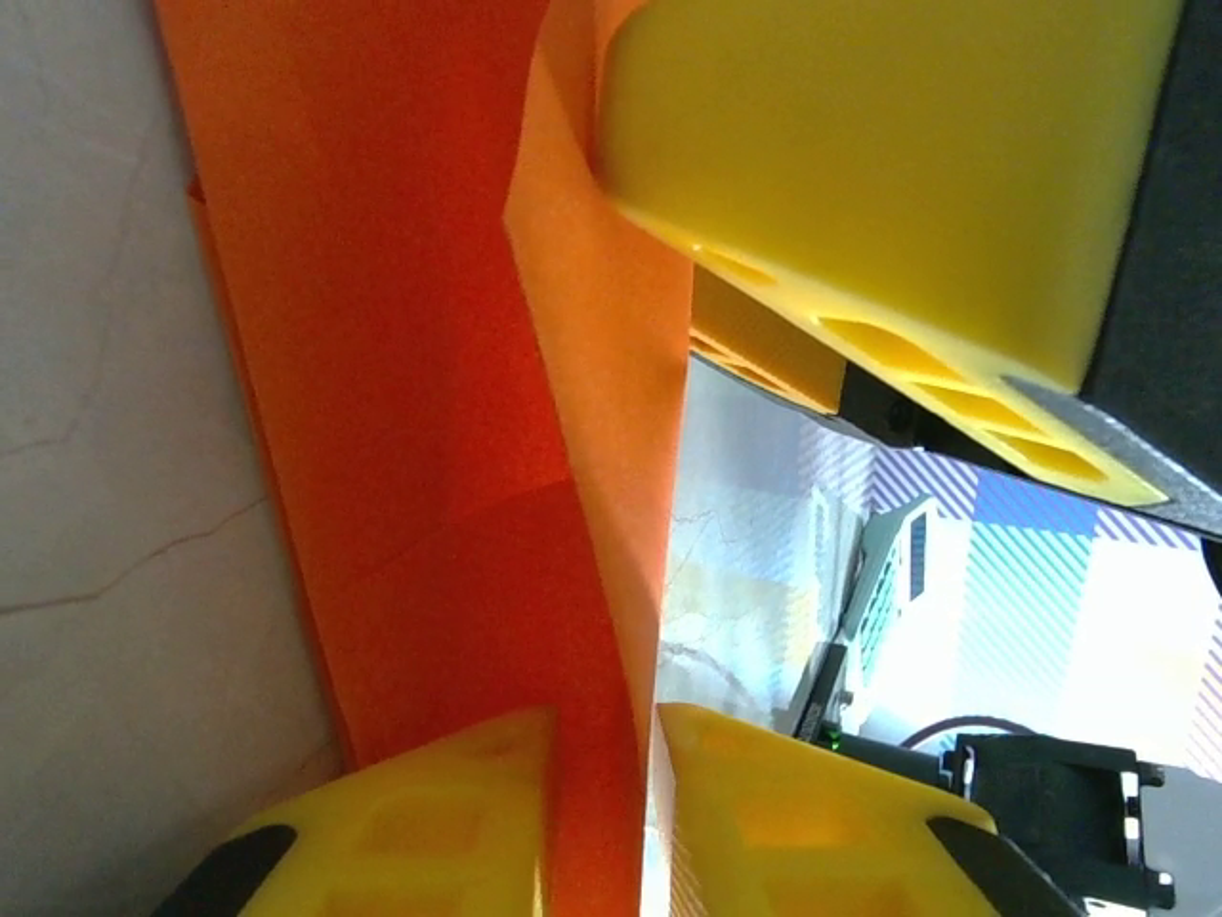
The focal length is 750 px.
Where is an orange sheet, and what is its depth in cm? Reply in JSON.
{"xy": [472, 491], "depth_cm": 8.3}
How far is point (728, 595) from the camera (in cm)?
22.5
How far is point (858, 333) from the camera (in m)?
0.061
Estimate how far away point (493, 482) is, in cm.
8.3
